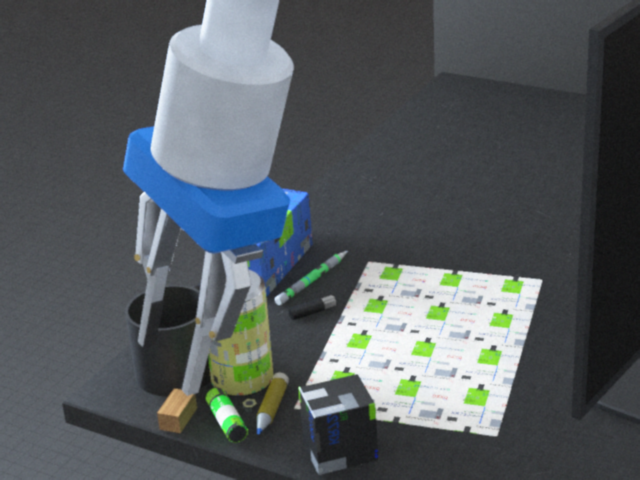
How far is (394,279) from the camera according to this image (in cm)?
157.1

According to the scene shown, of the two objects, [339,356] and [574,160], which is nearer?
[339,356]

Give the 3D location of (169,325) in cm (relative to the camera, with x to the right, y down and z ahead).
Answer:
(-16.4, 9.3, 145.0)

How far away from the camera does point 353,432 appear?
49.58 inches

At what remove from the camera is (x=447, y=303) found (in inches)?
59.80

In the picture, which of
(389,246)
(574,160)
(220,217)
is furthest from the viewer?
(574,160)

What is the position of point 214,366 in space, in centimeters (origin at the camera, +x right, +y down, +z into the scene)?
(-11.0, 13.1, 137.8)

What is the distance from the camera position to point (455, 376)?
1397mm

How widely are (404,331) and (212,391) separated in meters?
0.238

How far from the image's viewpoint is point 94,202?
11.401ft

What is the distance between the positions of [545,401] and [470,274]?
0.257m

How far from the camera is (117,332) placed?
9.626ft

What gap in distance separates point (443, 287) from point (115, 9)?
3434mm

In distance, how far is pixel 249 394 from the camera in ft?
4.539

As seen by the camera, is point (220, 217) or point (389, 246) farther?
point (389, 246)

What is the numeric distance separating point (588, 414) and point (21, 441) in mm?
1563

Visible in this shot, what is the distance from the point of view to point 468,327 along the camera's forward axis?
1474 mm
